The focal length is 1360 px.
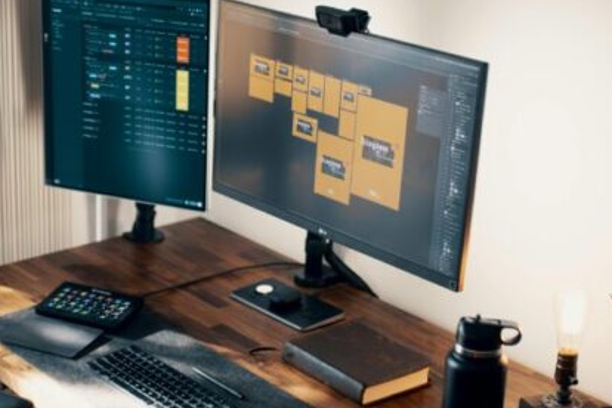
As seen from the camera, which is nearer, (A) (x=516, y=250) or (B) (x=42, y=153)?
(A) (x=516, y=250)

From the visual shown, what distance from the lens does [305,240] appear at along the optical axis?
9.60 ft

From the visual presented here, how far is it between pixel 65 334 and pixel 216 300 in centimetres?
35

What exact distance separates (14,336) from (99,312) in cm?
17

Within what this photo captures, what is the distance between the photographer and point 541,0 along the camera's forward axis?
7.88 feet

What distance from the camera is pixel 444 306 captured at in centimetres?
271

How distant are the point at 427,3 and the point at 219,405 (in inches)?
34.0

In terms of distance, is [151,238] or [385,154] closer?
[385,154]

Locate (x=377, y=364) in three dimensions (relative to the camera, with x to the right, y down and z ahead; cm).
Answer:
(13, 28, 240)

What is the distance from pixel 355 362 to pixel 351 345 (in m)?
0.07

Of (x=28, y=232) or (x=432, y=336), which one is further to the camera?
(x=28, y=232)

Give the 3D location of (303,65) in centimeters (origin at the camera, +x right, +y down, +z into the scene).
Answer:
(-1, -25, 254)

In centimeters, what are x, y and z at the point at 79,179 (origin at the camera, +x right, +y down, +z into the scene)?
(-49, -5, 292)

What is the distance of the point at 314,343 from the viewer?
2.46 meters

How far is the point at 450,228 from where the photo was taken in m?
2.36

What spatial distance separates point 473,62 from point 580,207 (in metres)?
0.36

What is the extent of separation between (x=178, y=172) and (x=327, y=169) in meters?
0.40

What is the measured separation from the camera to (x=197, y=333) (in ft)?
8.41

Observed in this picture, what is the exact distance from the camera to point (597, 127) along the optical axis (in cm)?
236

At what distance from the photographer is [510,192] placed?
2.53 meters

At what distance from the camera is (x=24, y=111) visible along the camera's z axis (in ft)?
9.85
